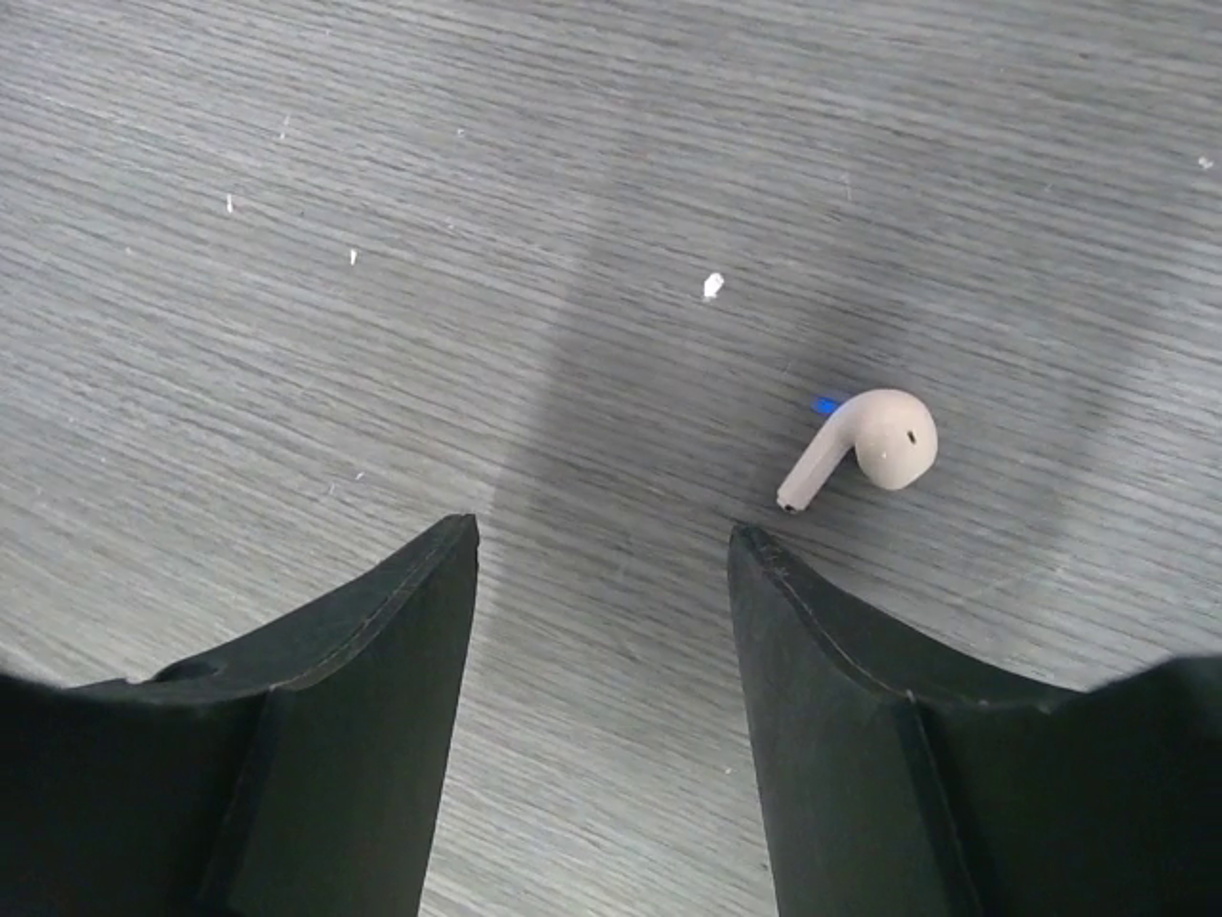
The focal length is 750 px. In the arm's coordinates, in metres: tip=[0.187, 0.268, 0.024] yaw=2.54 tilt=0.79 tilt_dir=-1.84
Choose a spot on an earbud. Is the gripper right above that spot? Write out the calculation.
Earbud: at (884, 425)
Spot straight below the gripper: (615, 536)
Error right in the image ≈ 0.052 m
Error up in the image ≈ 0.026 m
Image right, in the arm's axes = (cos(yaw), sin(yaw)) = (cos(2.54), sin(2.54)) = (-0.824, 0.566)
Image up, in the arm's axes = (-sin(yaw), cos(yaw)) = (-0.566, -0.824)
Move = error right × image right + error up × image up = 0.052 × (-0.824, 0.566) + 0.026 × (-0.566, -0.824) = (-0.058, 0.008) m
New position = tip + move = (0.187, 0.268) + (-0.058, 0.008) = (0.129, 0.276) m
Distance to move = √((-0.058)² + 0.008²) = 0.059 m
Lined up (within 0.02 m)? 0.059 ≥ 0.02, so no
